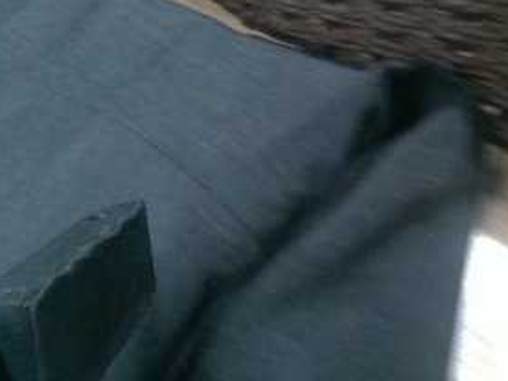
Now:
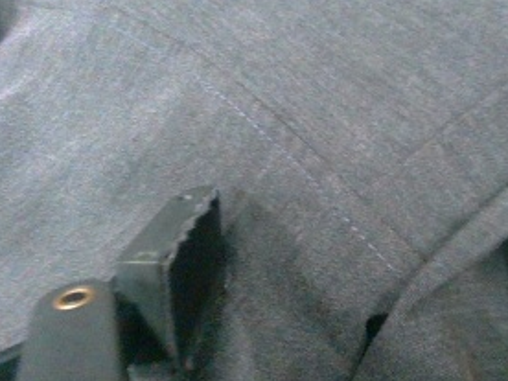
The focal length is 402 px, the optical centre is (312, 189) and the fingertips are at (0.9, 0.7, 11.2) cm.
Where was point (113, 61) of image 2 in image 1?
[39, 125]
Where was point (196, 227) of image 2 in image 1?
[91, 253]
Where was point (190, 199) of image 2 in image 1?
[103, 219]
